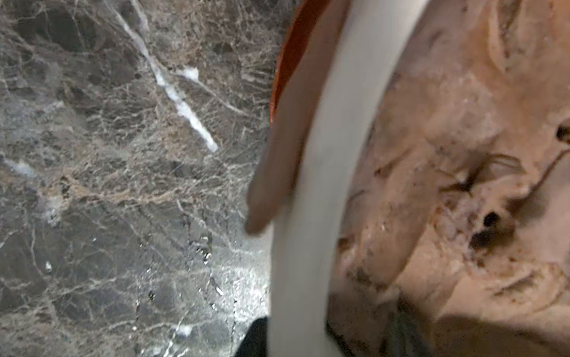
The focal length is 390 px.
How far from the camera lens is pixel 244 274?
245mm

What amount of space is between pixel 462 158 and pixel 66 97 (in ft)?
0.661

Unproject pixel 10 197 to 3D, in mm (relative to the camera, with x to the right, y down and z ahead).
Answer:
(-144, 7, 232)

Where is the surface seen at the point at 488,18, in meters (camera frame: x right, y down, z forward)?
(0.058, -0.042, 0.099)

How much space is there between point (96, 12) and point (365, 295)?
186 millimetres

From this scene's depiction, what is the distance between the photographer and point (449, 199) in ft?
0.374

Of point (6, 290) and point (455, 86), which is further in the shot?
point (6, 290)

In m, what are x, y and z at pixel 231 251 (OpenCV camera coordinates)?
(-0.029, 0.037, 0.241)

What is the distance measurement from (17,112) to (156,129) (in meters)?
0.069

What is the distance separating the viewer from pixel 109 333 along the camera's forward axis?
253 millimetres

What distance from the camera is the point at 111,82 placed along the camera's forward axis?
0.216m

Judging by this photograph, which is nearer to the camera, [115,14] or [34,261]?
[115,14]

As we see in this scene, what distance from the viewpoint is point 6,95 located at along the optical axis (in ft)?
0.714

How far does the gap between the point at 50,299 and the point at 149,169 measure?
0.087m

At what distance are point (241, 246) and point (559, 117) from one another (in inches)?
7.03

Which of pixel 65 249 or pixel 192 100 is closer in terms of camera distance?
pixel 192 100

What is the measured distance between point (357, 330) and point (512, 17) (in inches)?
4.10

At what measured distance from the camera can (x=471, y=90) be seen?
10.4 cm

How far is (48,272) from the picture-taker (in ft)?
0.797

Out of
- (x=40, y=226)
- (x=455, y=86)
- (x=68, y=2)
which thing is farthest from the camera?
(x=40, y=226)

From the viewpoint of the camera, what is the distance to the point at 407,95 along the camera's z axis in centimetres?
10.2

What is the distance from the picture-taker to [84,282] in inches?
9.64

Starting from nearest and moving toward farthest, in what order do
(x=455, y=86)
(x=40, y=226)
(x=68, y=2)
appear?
(x=455, y=86) < (x=68, y=2) < (x=40, y=226)
